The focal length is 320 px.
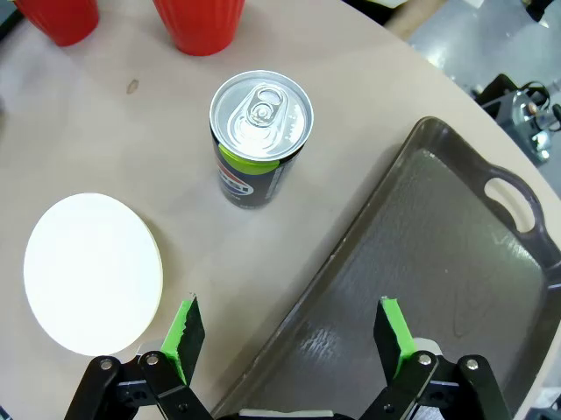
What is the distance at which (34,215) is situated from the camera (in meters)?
0.226

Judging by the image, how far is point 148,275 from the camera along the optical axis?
7.04 inches

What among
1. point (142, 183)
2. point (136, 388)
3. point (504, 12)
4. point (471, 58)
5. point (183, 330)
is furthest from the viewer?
point (504, 12)

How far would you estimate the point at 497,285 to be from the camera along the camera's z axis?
271 mm

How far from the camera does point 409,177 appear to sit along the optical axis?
0.904ft

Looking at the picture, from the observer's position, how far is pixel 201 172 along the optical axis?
25.3 cm

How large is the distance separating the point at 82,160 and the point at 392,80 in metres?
0.308

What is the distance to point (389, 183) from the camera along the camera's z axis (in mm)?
263

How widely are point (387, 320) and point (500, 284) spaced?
0.791 feet

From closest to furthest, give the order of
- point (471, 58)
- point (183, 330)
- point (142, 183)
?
point (183, 330), point (142, 183), point (471, 58)

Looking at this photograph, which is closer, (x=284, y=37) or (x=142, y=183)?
(x=142, y=183)

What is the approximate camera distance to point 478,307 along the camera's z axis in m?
0.264

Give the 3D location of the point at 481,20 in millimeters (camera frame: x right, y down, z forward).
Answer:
(1259, -1258, 1476)

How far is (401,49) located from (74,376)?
1.510 feet

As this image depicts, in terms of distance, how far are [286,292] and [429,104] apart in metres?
0.237

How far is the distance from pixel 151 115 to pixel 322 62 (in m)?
0.170

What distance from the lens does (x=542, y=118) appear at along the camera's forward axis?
35.78 inches

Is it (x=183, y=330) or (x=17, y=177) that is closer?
(x=183, y=330)

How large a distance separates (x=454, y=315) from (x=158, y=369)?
267 millimetres

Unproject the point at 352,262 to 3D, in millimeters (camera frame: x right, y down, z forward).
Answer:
(56, 38, 255)

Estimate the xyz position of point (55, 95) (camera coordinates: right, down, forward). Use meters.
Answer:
(-0.230, -0.122, 0.245)

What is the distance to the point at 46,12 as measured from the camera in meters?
0.183

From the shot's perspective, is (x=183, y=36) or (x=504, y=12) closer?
(x=183, y=36)
